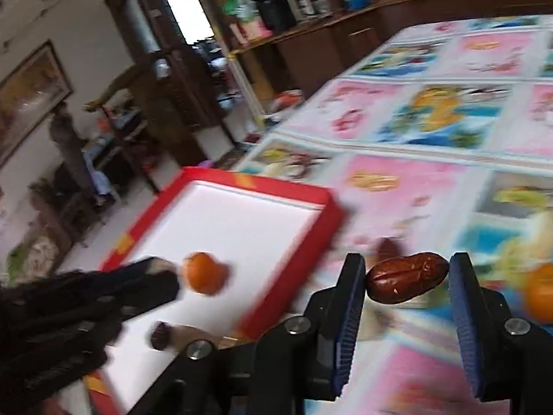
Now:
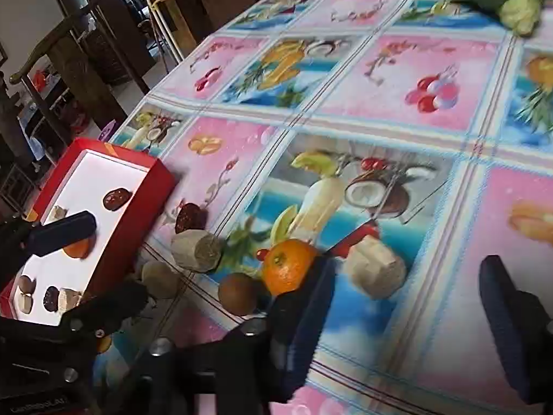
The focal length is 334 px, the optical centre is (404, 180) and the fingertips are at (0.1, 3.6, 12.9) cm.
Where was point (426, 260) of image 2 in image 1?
out of view
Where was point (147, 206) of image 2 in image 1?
[316, 242]
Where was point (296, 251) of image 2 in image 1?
out of view
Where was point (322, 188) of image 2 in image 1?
[542, 220]
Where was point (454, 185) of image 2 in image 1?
out of view
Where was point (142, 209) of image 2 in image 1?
[312, 245]
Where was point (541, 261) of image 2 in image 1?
out of view
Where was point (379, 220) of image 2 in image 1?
out of view
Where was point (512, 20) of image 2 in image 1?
out of view
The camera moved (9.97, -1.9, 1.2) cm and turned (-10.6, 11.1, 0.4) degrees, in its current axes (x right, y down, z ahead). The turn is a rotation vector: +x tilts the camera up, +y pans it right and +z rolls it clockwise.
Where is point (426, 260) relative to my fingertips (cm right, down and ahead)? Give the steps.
Same point in image 1: out of view, so can't triangulate
Depth by eye ≈ 16.5 cm
Right of the camera = (x - centre x) × depth / focal length = (426 - 404) × 16.5 / 334 = 1.1 cm
Down from the camera = (y - centre y) × depth / focal length = (260 - 180) × 16.5 / 334 = 4.0 cm
From the fingertips = (right, down, depth) - fingertips = (1.1, 4.0, 16.5) - (0.1, 3.6, 12.9) = (1.0, 0.4, 3.6) cm
Between the fingers? no
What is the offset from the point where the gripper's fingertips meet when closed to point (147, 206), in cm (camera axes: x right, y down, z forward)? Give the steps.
Same point in image 1: (316, 242)
Lens distortion: too large to triangulate
Depth by eye ≈ 20.9 cm
Right of the camera ≈ -20.7 cm
Down from the camera ≈ 2.1 cm
From the fingertips = (right, down, depth) - fingertips = (-20.7, 2.1, 20.9) - (0.1, 3.6, 12.9) = (-20.8, -1.5, 8.0) cm
Between the fingers? no
